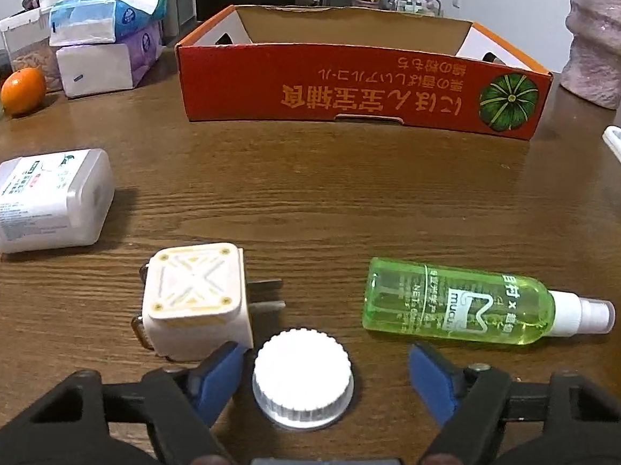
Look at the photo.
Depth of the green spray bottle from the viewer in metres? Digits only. 0.159
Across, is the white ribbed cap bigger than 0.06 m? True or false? false
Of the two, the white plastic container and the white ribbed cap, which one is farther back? white plastic container
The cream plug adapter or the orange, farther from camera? orange
